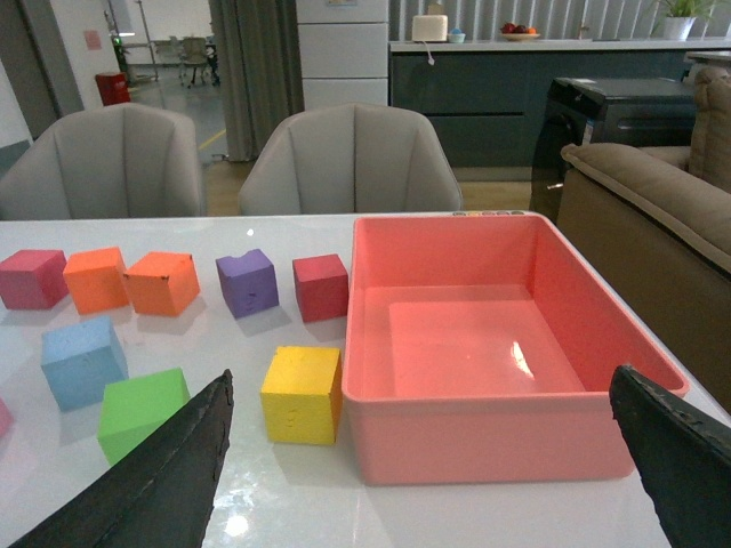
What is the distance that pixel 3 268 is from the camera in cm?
57.7

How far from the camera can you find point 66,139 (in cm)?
103.3

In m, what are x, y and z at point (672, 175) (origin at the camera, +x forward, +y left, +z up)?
(1.227, -0.833, 0.284)

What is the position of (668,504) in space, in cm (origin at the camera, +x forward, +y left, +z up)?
(8.3, -5.6, -4.1)

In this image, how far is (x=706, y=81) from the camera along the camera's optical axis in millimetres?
1424

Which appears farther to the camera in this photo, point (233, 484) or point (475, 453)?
point (233, 484)

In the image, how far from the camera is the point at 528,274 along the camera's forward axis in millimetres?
609

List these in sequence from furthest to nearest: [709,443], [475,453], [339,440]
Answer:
[339,440], [475,453], [709,443]

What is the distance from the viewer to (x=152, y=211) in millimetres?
1054

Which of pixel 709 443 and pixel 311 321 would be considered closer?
pixel 709 443

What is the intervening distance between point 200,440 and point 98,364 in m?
0.422

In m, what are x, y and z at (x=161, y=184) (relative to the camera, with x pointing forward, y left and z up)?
(1.028, 0.465, 0.216)

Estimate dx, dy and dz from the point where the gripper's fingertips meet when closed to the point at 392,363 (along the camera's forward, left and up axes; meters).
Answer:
(0.397, -0.021, -0.069)

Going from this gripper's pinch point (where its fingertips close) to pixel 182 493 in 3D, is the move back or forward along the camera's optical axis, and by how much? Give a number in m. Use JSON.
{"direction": "back", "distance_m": 0.023}

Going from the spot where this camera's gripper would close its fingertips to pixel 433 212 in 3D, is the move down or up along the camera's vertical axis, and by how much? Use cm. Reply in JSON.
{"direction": "up", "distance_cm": 15.7}

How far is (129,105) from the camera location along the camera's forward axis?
1.059 meters

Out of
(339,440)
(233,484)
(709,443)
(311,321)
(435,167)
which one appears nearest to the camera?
(709,443)

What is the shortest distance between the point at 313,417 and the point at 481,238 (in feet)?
1.094

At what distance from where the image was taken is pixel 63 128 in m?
1.034

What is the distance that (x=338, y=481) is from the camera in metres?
0.375

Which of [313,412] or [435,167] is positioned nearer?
[313,412]

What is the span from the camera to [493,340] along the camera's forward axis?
0.526m

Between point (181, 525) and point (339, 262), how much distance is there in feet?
1.641

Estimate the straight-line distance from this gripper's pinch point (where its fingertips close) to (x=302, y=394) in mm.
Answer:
288

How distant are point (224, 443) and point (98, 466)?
382 mm

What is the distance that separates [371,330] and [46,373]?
0.331 metres

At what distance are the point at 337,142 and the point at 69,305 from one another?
0.634 m
